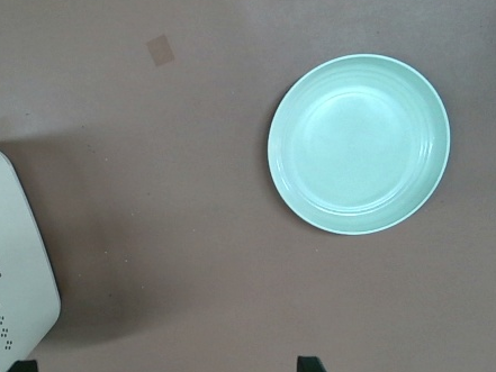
Query: If the gripper is at the image centre, which way, right or left, must it move in the image to get away from the mint-green plate at (358, 147)?
Result: Left
Query: Which side should I shove the mint-green plate at (358, 147) from, right or left, so it slides out of the frame across the more distant side edge?
Result: Right
